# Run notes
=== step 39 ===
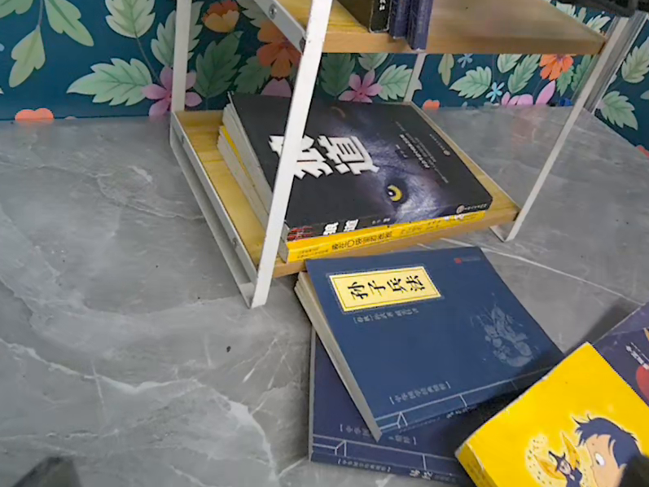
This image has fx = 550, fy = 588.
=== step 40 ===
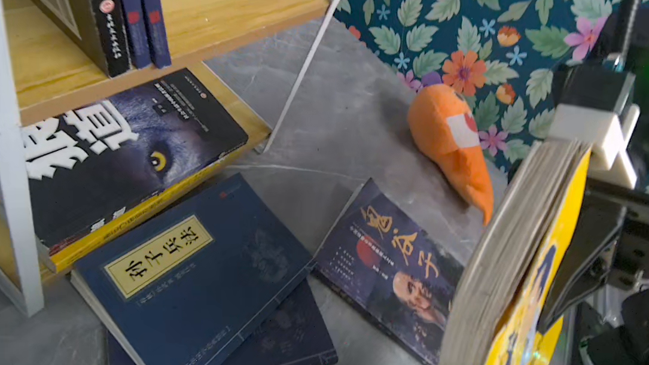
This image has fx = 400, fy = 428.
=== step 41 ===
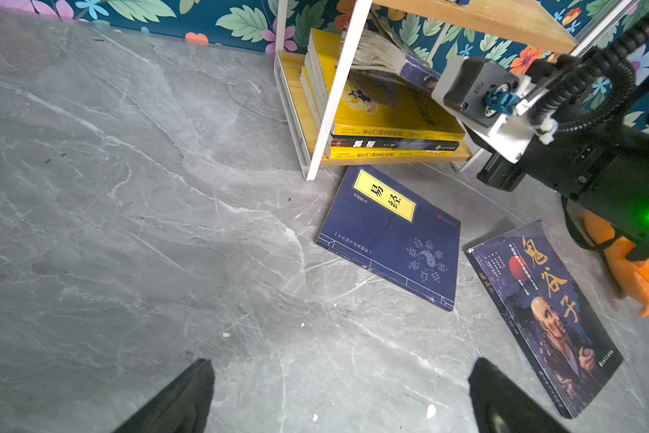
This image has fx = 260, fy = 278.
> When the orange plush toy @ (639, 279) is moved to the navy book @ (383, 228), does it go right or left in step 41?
left
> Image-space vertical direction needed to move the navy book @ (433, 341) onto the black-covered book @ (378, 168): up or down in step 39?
up
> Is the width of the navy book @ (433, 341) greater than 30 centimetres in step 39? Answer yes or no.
no
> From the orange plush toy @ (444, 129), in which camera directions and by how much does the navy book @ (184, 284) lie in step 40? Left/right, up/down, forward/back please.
left 30.0 centimetres, down 15.0 centimetres and back 27.3 centimetres
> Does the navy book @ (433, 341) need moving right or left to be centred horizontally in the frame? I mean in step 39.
left
